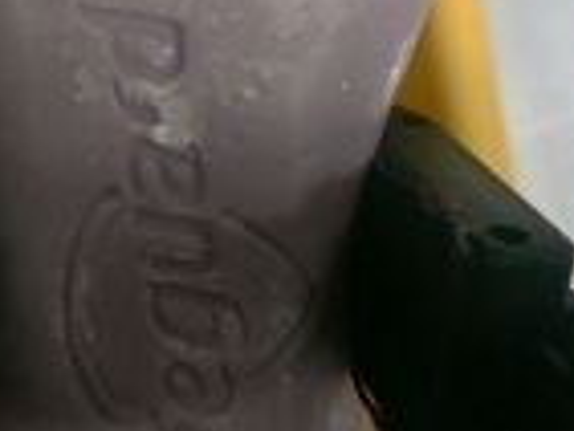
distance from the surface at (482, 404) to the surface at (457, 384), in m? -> about 0.003m
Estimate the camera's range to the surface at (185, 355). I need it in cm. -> about 7.2cm
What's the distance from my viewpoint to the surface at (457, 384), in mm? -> about 78mm
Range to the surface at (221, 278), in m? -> about 0.070m
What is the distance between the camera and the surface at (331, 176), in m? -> about 0.074m
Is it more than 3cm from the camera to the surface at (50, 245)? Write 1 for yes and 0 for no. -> 1
